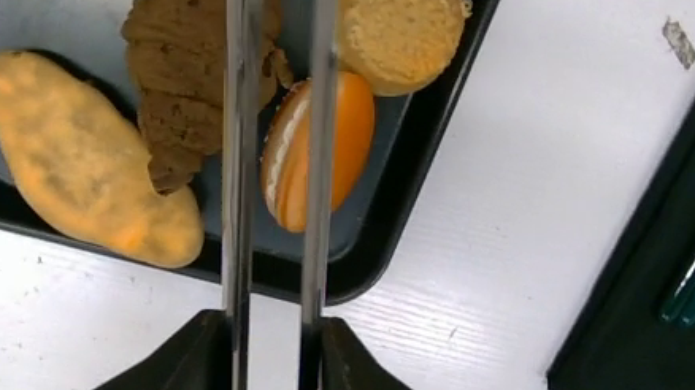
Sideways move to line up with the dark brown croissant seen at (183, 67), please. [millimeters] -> left: 41 mm
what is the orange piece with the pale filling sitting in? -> it's sitting in the dark tray.
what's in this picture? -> a dark tray of bread-like and pastry-like items on a white table, seen past two metal gripper fingers.
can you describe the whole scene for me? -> a dark tray on a scuffed white surface holds a long golden loaf-like item, a brown croissant-like piece, an orange macaron-like piece with a pale filling, and a round tan bun-like item. two shiny metal gripper fingers stretch across the view from the bottom. at the right edge there's a black area with part of a teal object on it.
